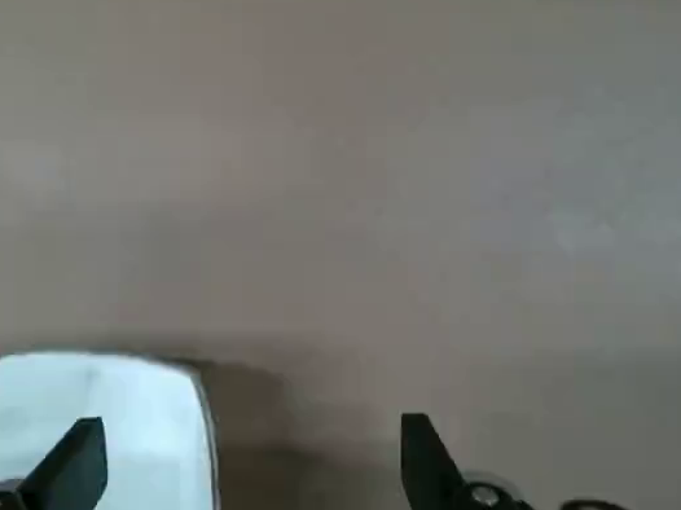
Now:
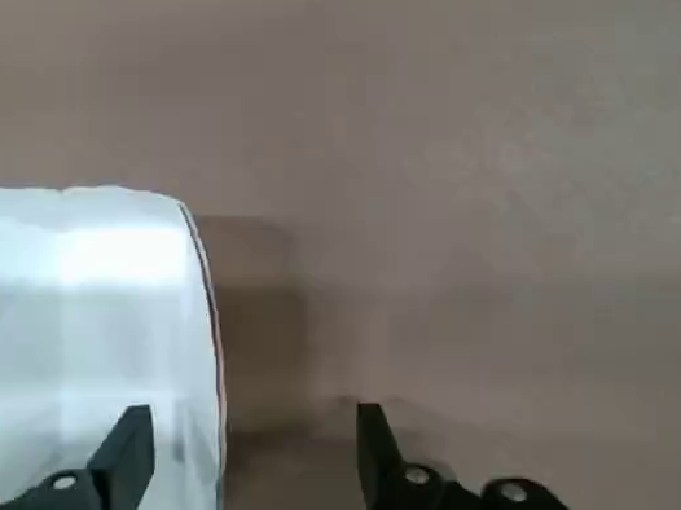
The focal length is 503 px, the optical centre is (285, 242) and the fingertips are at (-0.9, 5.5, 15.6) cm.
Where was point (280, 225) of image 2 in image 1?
[283, 374]
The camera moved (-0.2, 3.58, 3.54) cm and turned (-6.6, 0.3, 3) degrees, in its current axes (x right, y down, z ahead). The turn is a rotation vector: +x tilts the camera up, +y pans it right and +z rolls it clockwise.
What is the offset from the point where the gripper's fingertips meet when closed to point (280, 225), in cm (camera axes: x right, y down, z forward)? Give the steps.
Match in image 1: (283, 374)
Lens distortion: small
Without the rotation = (283, 374) rotated by (6.6, -0.3, -3) degrees = (286, 314)
Disparity in y = 314 - 225 = 89 px
Pixels from centre = 314 - 242 = 72 px
Depth = (focal length · move down - pixels from centre · move ahead) / disparity = (503 · 3.58 - 72 · 3.54) / 89 = (1800.74 - 254.88) / 89 = 1545.86 / 89 = 17.4 cm
Right of the camera = (x - centre x) · depth / focal length = (280 - 285) · 17.4 / 503 = -0.2 cm
Down from the camera = (y - centre y) · depth / focal length = (225 - 242) · 17.4 / 503 = -0.6 cm
From the fingertips = (right, down, depth) - fingertips = (-0.2, -0.6, 17.4) - (-0.9, 5.5, 15.6) = (0.7, -6.1, 1.8) cm
Would the fingertips close on that exact spot? no
